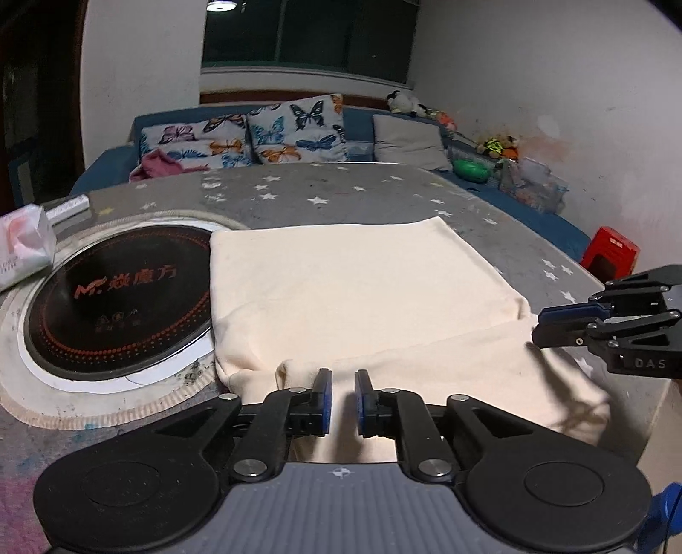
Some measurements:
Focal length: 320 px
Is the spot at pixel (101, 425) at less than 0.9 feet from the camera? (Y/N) Y.
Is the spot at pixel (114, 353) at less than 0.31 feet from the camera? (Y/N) N.
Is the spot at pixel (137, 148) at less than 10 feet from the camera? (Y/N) Y.
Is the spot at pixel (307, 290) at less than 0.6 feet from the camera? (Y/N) N.
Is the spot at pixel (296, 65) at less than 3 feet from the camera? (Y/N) N.
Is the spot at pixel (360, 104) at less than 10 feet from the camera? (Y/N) Y.
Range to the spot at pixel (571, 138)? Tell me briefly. Maybe 5.0 feet.
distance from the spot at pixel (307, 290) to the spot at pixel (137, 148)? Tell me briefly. About 5.7 feet, straight-line.
